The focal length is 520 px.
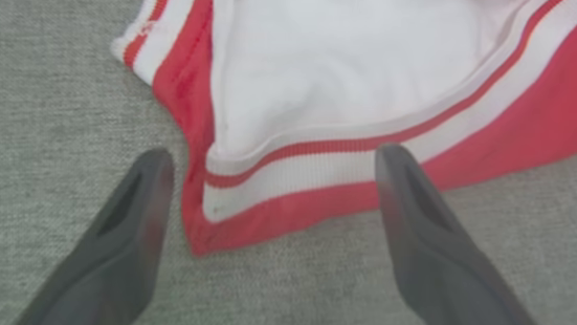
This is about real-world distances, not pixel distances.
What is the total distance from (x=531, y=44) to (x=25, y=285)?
0.532ft

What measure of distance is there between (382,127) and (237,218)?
0.152 feet

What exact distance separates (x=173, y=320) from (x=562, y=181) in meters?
0.129

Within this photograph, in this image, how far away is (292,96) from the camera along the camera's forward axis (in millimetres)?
132

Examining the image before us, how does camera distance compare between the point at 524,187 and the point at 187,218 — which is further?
the point at 524,187

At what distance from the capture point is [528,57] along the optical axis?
161 mm

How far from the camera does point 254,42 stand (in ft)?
0.456

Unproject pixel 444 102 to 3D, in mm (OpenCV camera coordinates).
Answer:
(45, -18, 148)

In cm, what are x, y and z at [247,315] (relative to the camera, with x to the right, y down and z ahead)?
(-1.0, 3.9, 13.7)

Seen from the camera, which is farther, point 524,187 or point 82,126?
point 524,187

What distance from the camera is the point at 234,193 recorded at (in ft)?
0.424

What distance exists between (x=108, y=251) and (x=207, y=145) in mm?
62

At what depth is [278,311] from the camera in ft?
0.454

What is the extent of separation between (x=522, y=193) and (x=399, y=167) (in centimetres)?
8.6

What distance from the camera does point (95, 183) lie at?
13.7cm

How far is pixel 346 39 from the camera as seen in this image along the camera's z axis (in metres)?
0.147

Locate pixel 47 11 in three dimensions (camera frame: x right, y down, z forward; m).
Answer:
(-0.071, -0.045, 0.149)

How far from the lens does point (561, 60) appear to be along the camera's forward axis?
169mm

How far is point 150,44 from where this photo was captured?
0.147 meters

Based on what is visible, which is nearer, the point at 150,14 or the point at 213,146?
the point at 213,146

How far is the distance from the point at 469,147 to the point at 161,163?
95 mm
